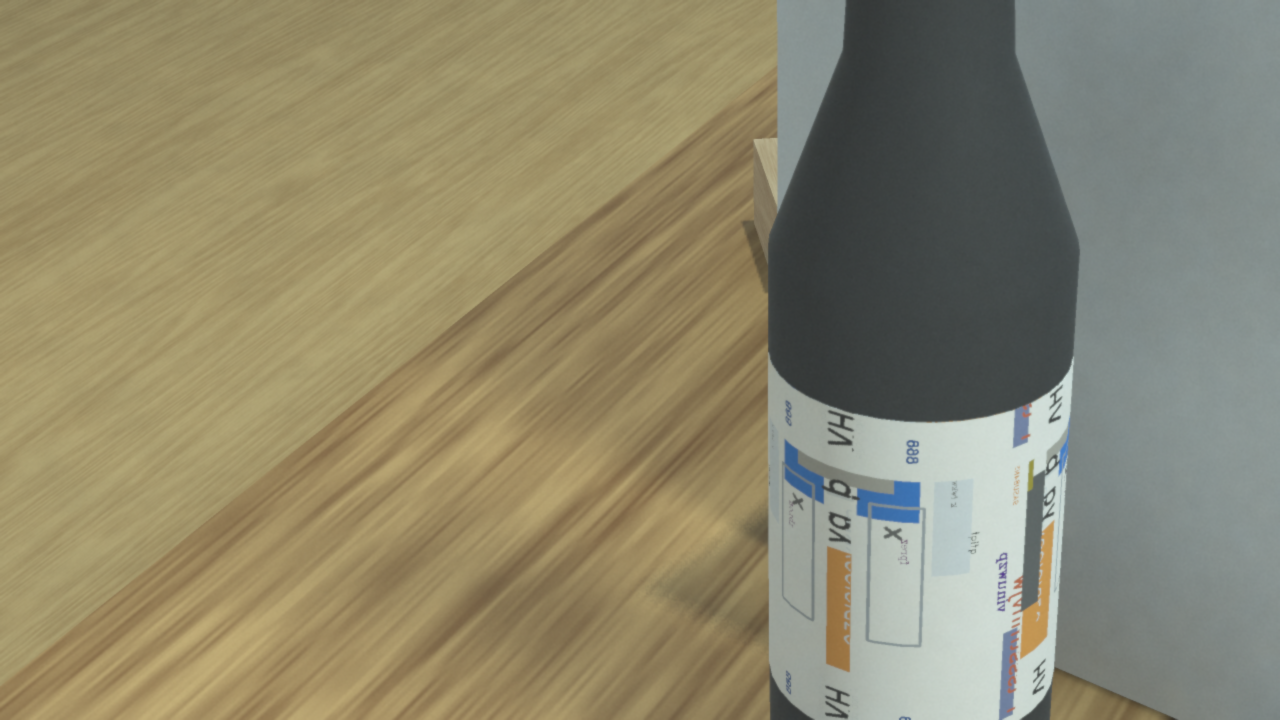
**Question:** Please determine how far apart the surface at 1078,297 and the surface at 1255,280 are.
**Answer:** 4.4 cm

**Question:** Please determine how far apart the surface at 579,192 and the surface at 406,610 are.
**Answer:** 169.3 cm

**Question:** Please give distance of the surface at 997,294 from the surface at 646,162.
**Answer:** 190.9 cm

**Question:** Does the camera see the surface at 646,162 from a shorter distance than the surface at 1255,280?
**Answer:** no

